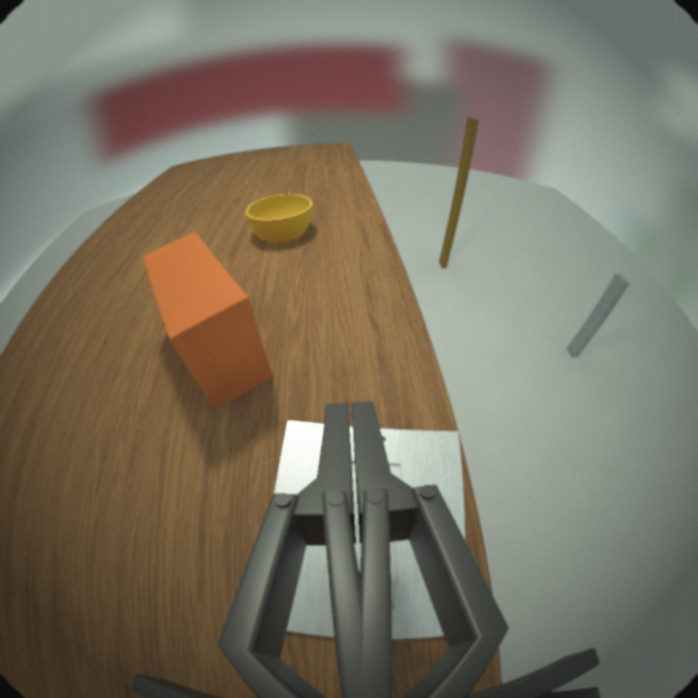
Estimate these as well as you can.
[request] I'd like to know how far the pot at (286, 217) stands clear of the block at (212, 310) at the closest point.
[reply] 12.6 cm
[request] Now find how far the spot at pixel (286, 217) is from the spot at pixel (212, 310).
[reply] 25.6 cm
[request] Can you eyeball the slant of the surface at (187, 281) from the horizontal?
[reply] 0 deg
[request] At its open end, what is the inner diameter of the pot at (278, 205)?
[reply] 10.1 cm
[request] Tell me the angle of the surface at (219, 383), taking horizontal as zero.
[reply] 90 deg
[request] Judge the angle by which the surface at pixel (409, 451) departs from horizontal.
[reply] 0 deg
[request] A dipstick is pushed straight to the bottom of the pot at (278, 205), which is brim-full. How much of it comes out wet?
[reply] 4.3 cm
